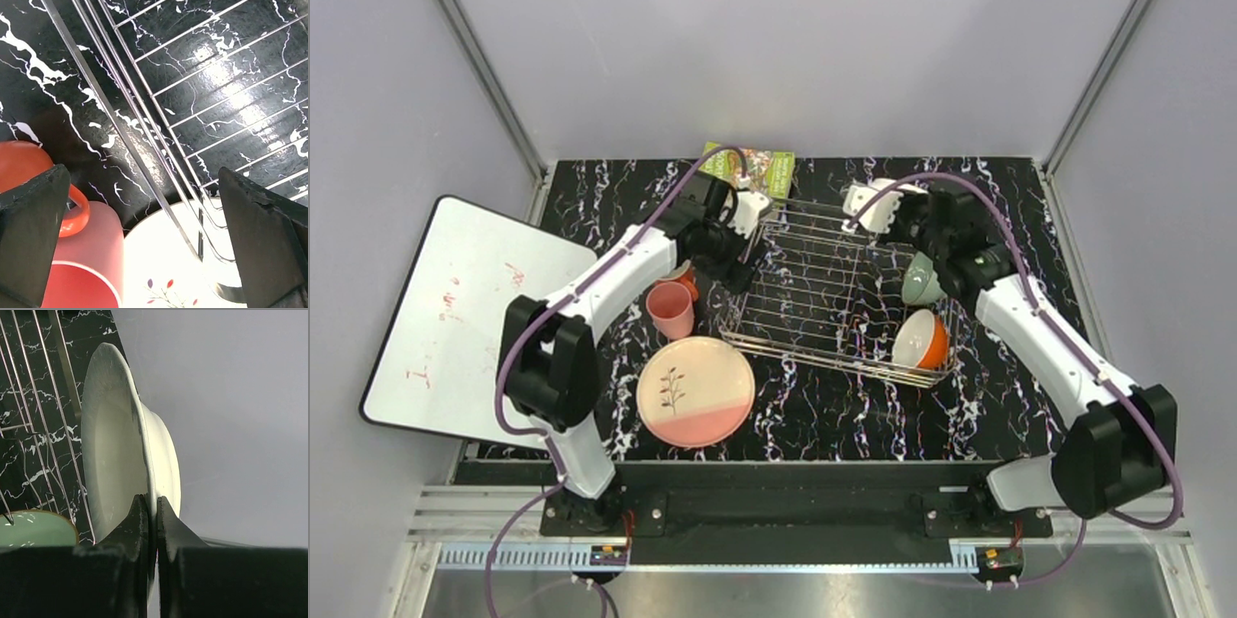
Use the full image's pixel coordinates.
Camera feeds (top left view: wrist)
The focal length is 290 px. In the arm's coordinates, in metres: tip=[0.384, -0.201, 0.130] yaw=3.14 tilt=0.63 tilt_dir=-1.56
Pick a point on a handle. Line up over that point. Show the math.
Handle: pixel (83, 215)
Where the gripper would land: (147, 125)
Offset right in the image ≈ -0.043 m
Offset up in the image ≈ -0.050 m
Image right, in the arm's axes = (cos(yaw), sin(yaw)) = (cos(3.14), sin(3.14)) = (-1.000, 0.002)
Image up, in the arm's axes = (-sin(yaw), cos(yaw)) = (-0.002, -1.000)
Move = offset right × image right + offset up × image up = -0.043 × (-1.000, 0.002) + (-0.050) × (-0.002, -1.000) = (0.043, 0.050) m
New position = tip + move = (0.384, -0.201) + (0.043, 0.050) = (0.427, -0.151) m
Distance to move = √(0.043² + 0.050²) = 0.066 m
Lined up to begin with (within 0.02 m)? 0.066 ≥ 0.02, so no
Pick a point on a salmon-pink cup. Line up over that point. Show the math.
Salmon-pink cup: pixel (85, 264)
Where the gripper would land: (147, 125)
Offset right in the image ≈ -0.037 m
Offset up in the image ≈ -0.069 m
Image right, in the arm's axes = (cos(yaw), sin(yaw)) = (cos(3.14), sin(3.14)) = (-1.000, 0.002)
Image up, in the arm's axes = (-sin(yaw), cos(yaw)) = (-0.002, -1.000)
Move = offset right × image right + offset up × image up = -0.037 × (-1.000, 0.002) + (-0.069) × (-0.002, -1.000) = (0.037, 0.069) m
New position = tip + move = (0.384, -0.201) + (0.037, 0.069) = (0.421, -0.132) m
Distance to move = √(0.037² + 0.069²) = 0.078 m
Lined up to begin with (within 0.02 m)? 0.078 ≥ 0.02, so no
